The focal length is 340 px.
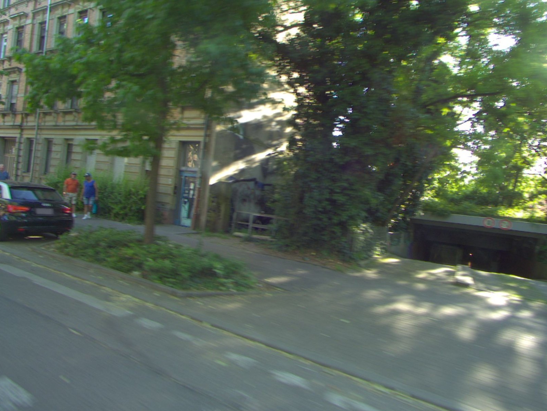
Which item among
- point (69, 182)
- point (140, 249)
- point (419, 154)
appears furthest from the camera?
point (419, 154)

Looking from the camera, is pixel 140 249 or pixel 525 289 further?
pixel 525 289

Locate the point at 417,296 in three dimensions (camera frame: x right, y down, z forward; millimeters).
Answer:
(3212, 1938, 7313)

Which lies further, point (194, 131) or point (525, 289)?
point (194, 131)

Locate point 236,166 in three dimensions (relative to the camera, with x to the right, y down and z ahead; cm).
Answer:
(-162, -166, 1512)

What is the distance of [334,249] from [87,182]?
33.1ft

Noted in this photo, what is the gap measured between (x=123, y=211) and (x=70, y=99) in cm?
696

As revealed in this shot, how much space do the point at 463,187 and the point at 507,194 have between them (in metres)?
22.7

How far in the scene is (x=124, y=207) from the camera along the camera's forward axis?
14012mm

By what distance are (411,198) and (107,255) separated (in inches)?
578

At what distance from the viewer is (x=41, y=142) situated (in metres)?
20.3

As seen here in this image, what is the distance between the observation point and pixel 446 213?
66.0ft

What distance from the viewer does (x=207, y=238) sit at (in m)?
12.7

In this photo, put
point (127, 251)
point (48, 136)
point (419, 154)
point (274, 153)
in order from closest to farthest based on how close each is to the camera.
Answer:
point (127, 251)
point (419, 154)
point (274, 153)
point (48, 136)

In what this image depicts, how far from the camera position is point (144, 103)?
5825 mm

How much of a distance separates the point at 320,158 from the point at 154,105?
579 centimetres

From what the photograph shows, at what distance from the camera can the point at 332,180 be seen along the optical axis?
10770 millimetres

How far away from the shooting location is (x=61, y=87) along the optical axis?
6961mm

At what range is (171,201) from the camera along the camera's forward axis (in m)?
14.8

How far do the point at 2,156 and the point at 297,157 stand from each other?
72.9 feet

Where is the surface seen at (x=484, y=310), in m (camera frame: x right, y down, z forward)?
(4.25, 2.04, 6.55)

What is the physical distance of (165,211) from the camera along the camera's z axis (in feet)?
48.7

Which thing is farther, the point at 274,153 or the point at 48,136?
the point at 48,136
